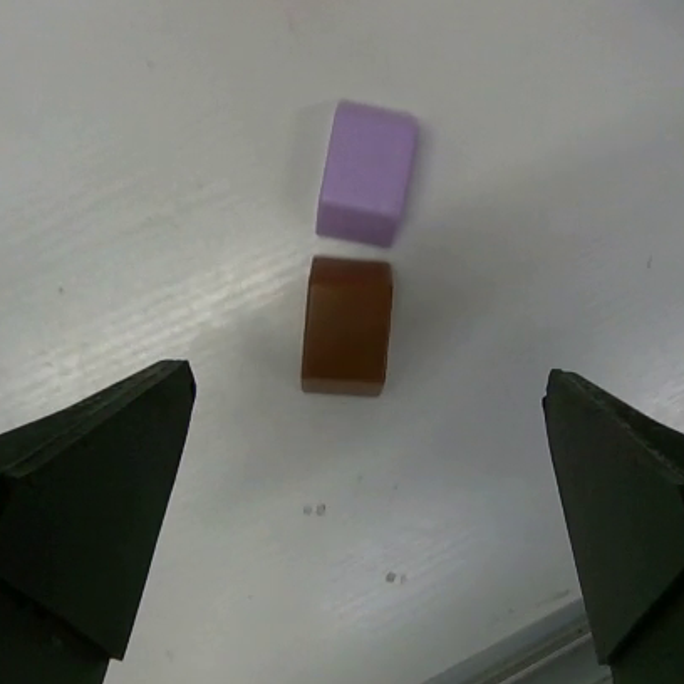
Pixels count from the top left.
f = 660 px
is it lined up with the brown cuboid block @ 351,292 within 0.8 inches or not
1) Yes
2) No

2

